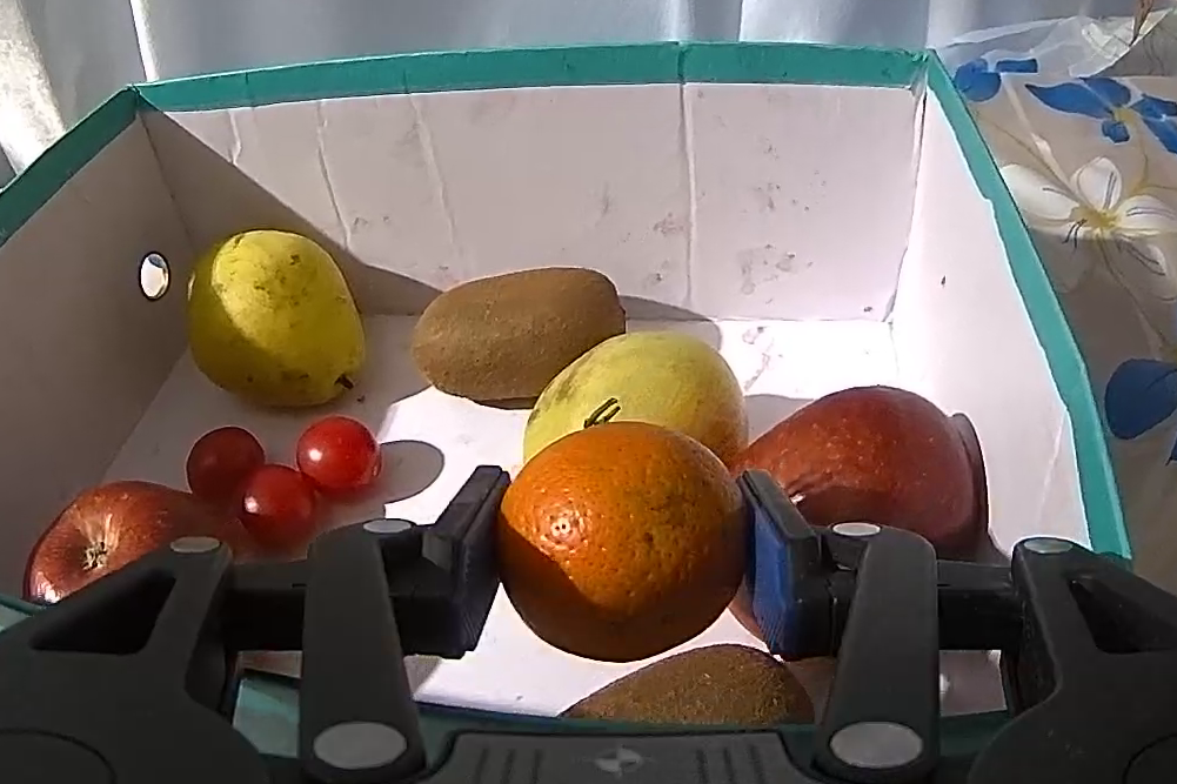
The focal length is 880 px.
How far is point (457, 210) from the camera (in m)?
0.308
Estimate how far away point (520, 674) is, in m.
0.215
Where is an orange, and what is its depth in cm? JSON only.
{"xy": [622, 525], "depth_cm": 11.3}
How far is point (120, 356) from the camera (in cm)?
29.1
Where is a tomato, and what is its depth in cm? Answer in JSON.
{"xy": [335, 451], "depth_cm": 25.8}
